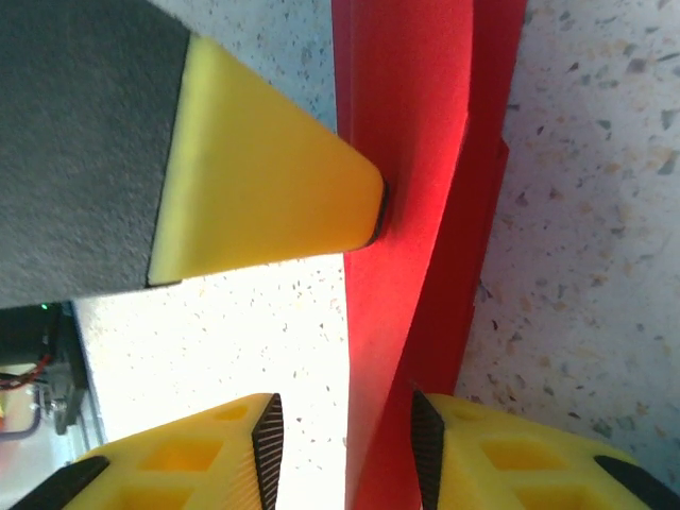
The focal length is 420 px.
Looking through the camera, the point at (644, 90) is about 80 mm away.
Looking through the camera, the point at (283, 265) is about 158 mm away.
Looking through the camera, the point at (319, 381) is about 140 mm away.
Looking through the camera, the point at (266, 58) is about 176 mm away.
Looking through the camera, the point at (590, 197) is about 86 mm away.
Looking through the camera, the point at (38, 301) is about 61 mm away.
